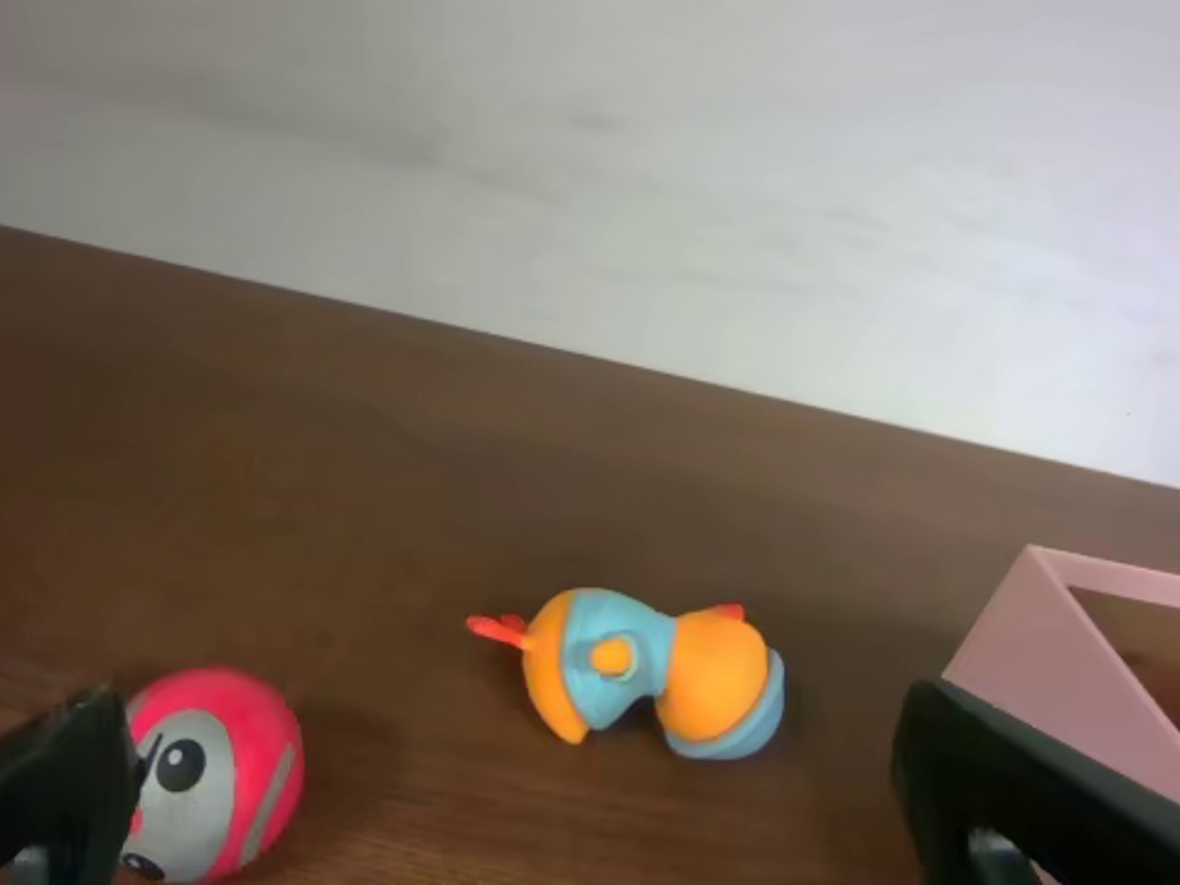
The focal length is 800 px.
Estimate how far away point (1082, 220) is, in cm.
53.2
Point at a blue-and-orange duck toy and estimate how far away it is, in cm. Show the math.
Position in the image: (610, 652)
Opposite edges: (525, 660), (782, 689)
Apparent size = sqrt((782 - 525)^2 + (689 - 660)^2) = 259 px
Actual size: about 9.6 cm
Depth = focal length * actual size / apparent size = 800 * 9.6 / 259 = 29.7 cm
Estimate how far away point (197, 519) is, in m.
0.378
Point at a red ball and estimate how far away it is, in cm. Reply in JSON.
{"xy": [212, 723], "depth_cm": 21.7}
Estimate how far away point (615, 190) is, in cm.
56.2
